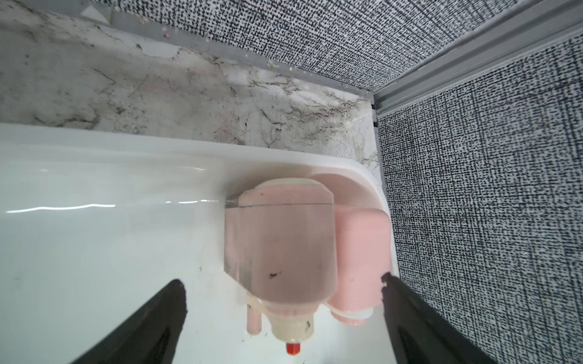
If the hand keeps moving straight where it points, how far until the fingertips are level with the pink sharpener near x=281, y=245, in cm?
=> 1.4 cm
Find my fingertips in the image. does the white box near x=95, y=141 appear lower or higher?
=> higher
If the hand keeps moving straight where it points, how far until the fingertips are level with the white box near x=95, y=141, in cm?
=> 1.3 cm
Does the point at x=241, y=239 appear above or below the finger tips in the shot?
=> above
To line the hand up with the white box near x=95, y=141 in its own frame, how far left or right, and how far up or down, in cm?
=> left 7.4 cm, then up 6.4 cm
